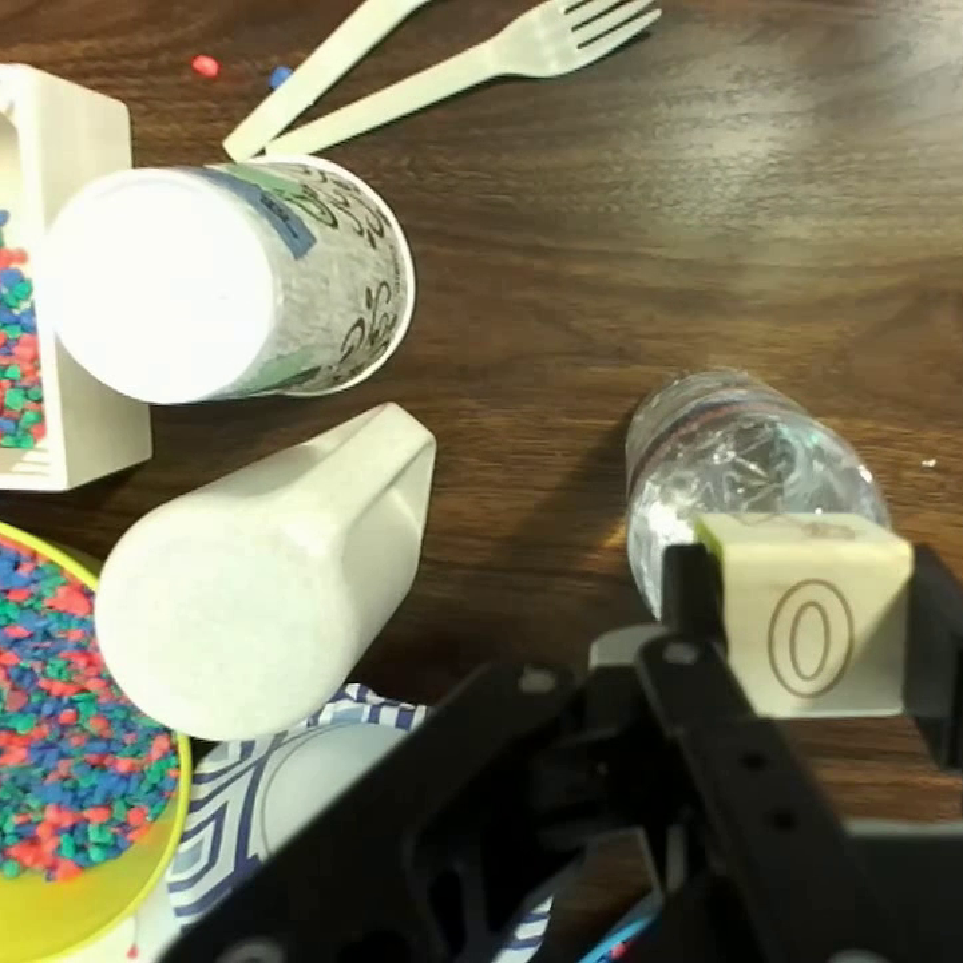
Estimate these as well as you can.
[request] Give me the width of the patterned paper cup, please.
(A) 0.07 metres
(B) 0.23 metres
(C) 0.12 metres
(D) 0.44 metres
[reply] A
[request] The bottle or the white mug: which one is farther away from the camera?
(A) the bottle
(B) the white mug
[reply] B
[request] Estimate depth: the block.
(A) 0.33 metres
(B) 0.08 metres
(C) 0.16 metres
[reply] C
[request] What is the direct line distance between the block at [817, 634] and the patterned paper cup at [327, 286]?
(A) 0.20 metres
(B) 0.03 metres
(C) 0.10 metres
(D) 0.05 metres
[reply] A
